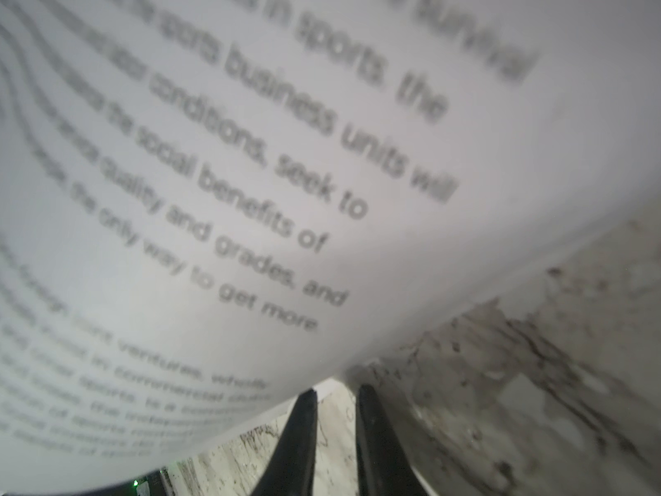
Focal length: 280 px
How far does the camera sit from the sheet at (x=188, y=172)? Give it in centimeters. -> 4.6 cm.
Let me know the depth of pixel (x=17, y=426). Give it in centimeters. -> 6.2 cm.
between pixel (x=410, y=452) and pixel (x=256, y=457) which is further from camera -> Pixel (x=256, y=457).
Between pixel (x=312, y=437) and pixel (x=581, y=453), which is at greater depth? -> Pixel (x=312, y=437).
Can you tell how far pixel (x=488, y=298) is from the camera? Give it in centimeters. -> 7.0 cm.
